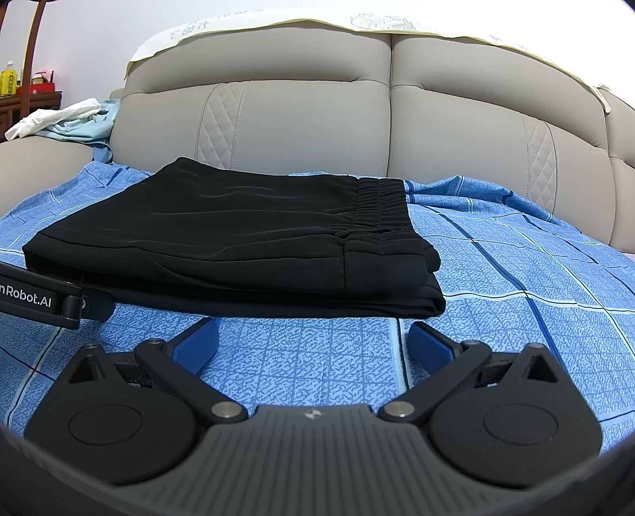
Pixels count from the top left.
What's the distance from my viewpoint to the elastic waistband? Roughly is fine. 233 mm
